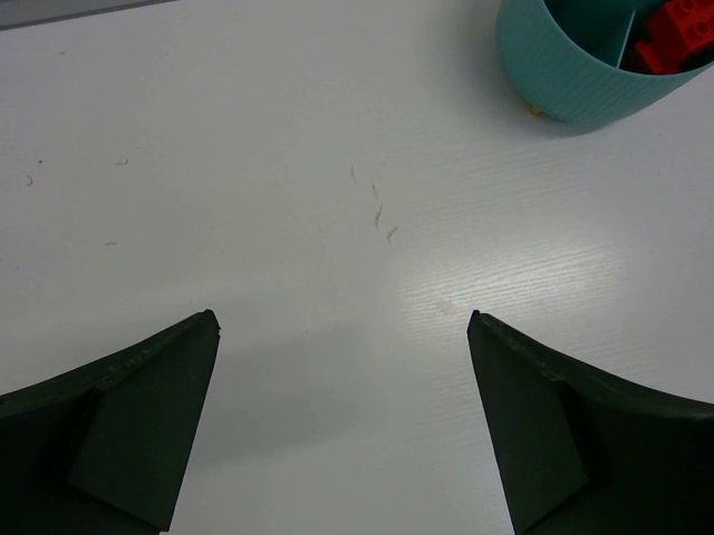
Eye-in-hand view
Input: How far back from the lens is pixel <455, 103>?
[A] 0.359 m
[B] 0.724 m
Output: [A]
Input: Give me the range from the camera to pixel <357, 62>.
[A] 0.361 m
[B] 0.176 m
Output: [A]
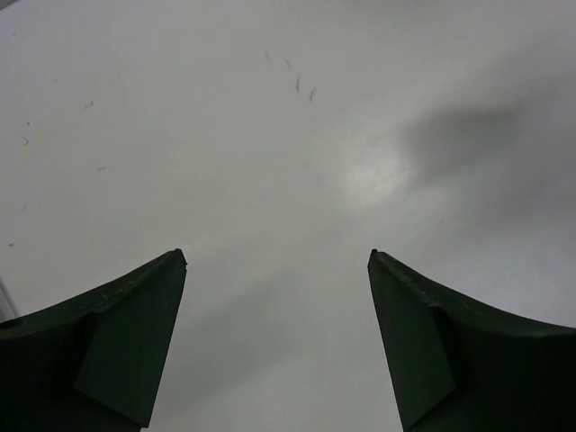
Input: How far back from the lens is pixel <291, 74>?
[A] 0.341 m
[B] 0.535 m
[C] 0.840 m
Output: [A]
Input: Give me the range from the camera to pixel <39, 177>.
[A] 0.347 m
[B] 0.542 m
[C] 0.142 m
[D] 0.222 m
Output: [A]
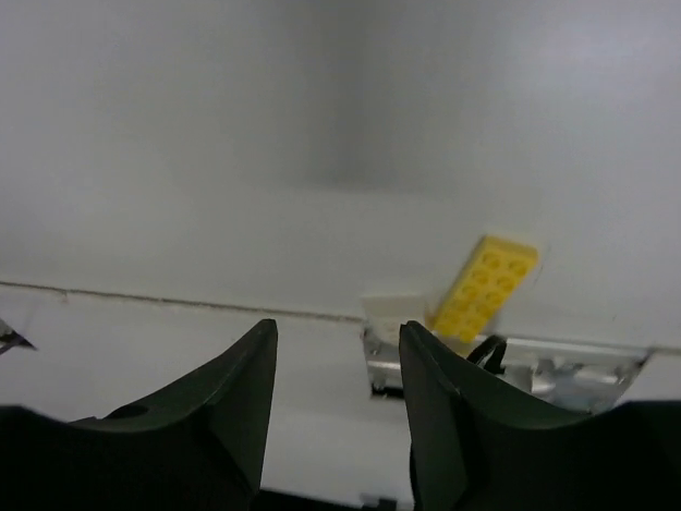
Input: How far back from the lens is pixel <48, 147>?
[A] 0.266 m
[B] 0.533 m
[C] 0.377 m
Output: [A]
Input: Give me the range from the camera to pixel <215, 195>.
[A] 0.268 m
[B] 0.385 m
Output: [A]
